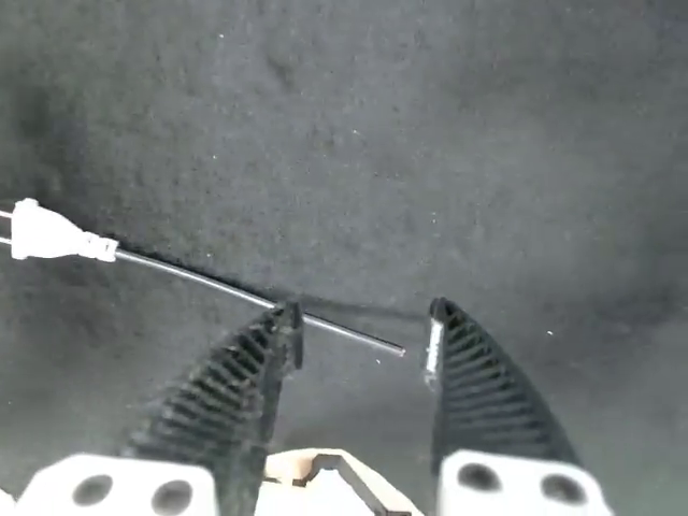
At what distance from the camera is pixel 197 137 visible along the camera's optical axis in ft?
0.606

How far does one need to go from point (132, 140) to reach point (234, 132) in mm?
40

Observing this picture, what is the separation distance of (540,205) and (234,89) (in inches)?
4.85

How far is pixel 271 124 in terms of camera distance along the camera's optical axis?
180mm

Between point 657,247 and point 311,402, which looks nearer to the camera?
point 657,247

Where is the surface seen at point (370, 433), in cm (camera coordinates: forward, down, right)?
(26.2, 9.8, 1.7)

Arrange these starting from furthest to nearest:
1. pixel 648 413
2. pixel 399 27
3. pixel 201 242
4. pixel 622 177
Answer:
1. pixel 648 413
2. pixel 201 242
3. pixel 622 177
4. pixel 399 27

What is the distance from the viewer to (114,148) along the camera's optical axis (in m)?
0.189

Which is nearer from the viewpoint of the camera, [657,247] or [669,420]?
[657,247]

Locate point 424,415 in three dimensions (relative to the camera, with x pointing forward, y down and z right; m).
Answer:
(0.252, 0.085, 0.044)

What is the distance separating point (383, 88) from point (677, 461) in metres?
0.250

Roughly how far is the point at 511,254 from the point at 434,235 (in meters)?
0.033

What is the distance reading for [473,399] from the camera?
9.4 cm

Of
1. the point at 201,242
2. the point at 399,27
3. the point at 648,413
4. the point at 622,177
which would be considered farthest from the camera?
the point at 648,413

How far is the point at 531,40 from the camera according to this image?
0.529ft

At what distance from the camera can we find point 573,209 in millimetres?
190

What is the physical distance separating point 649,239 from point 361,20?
14.0 centimetres

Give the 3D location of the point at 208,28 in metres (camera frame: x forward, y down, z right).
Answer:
(0.165, -0.075, -0.044)

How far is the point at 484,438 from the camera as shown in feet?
0.279

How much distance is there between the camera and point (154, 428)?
8.6 centimetres

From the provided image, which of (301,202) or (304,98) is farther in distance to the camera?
(301,202)

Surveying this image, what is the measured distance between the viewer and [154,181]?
19.5cm

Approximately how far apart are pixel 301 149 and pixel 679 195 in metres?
0.144
